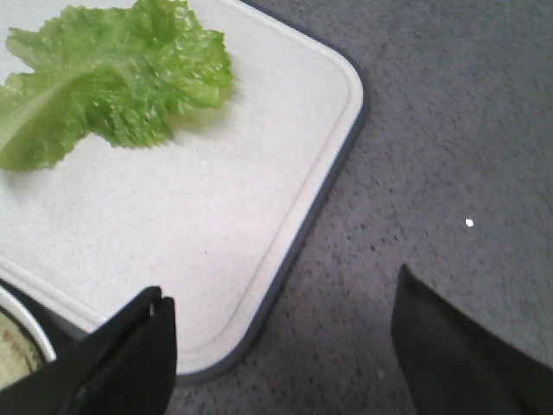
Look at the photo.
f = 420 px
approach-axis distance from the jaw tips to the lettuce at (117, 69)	15.7 cm
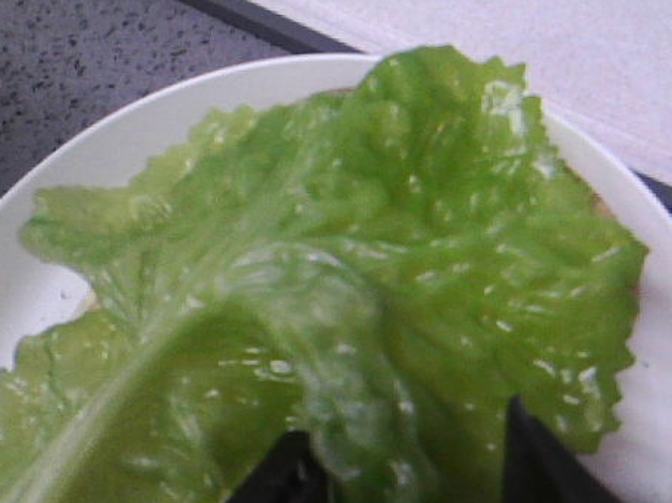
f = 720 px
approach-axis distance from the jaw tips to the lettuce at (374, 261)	2.0 cm
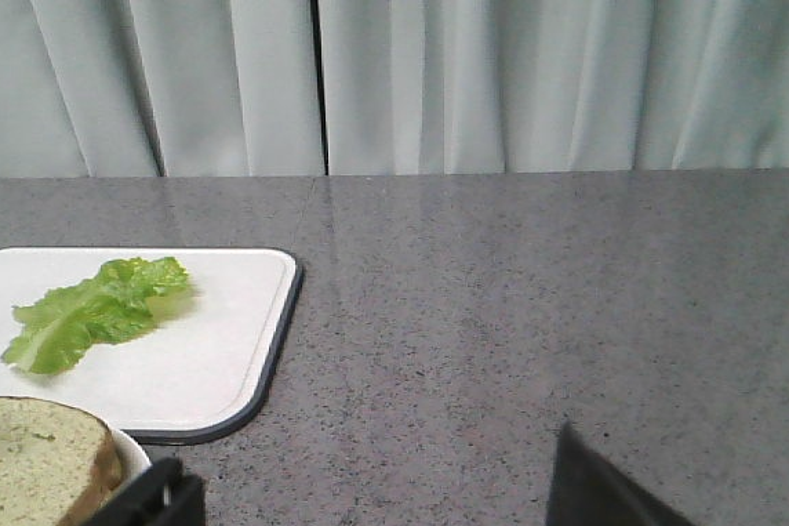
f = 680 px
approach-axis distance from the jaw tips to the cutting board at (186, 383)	32.3 cm
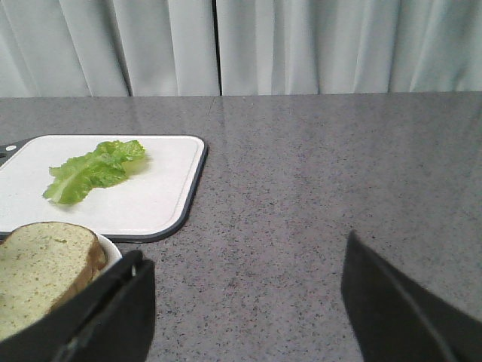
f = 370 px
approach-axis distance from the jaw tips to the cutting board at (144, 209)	32.3 cm
